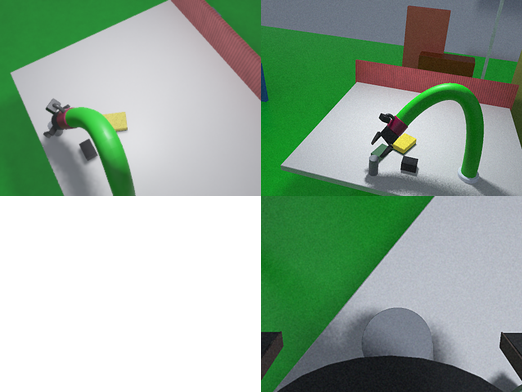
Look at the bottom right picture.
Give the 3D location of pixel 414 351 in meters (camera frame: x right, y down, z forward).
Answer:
(0.012, 0.032, 0.161)

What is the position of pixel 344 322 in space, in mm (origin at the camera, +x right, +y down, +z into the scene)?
(-43, 26, 264)

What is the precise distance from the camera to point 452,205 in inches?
11.72

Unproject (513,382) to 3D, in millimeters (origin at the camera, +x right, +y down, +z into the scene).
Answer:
(92, 66, 225)

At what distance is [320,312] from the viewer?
1.21 meters

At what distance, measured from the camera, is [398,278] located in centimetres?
27.3

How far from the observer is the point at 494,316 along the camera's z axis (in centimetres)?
24.6

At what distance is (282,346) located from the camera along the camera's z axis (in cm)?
12.7

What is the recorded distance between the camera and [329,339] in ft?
0.85

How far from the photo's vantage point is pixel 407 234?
0.29m

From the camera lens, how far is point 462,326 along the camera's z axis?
247 mm

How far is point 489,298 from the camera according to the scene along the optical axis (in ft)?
0.83
